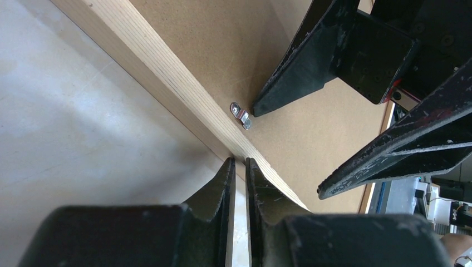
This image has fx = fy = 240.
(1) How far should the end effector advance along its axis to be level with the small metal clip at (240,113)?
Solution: 3.0 centimetres
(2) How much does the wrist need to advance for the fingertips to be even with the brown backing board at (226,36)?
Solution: 5.8 centimetres
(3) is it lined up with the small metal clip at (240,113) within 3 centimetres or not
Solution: yes
